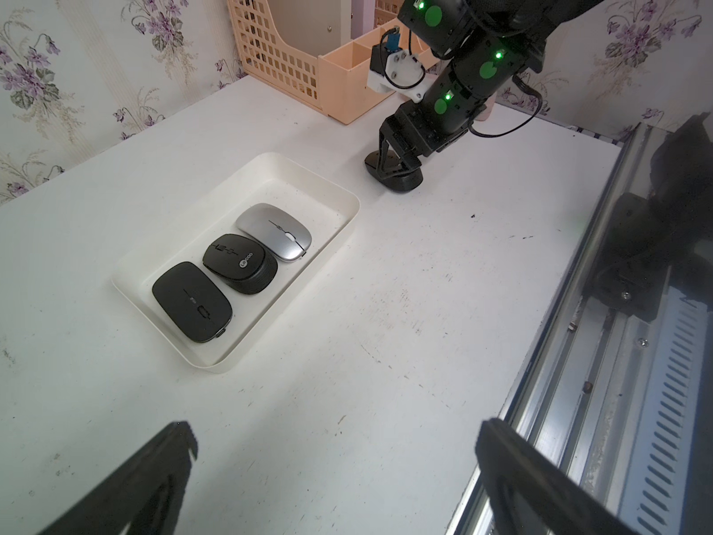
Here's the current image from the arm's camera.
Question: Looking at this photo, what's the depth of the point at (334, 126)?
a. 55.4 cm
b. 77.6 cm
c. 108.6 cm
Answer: a

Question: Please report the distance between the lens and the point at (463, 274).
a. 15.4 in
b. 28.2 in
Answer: a

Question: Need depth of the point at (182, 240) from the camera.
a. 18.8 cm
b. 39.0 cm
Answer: b

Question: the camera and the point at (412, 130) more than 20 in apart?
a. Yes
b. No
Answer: b

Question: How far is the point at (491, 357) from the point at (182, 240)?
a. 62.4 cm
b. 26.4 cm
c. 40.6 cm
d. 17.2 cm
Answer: c

